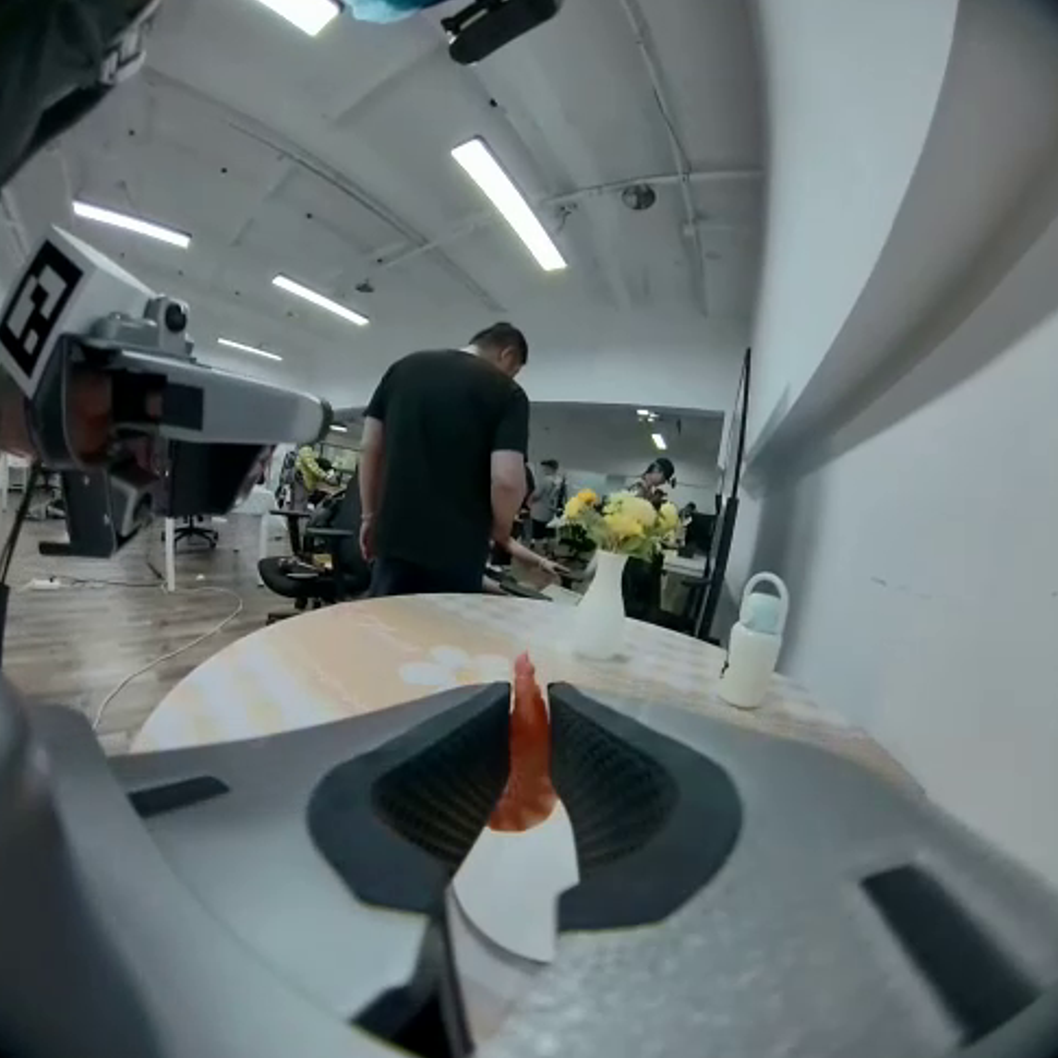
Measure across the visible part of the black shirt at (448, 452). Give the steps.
True size ≈ 62.0 cm
Edges: (448, 352), (448, 570)
Apparent size = 570 - 352 = 218 px
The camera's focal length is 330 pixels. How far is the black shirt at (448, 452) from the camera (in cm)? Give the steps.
Distance = focal length · true size / apparent size = 330 · 62.0 / 218 = 93.9 cm
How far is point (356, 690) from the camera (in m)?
0.374
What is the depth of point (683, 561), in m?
2.586
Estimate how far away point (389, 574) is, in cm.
93.3
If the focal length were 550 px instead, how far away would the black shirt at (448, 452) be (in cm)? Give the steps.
Distance = focal length · true size / apparent size = 550 · 62.0 / 218 = 156.4 cm
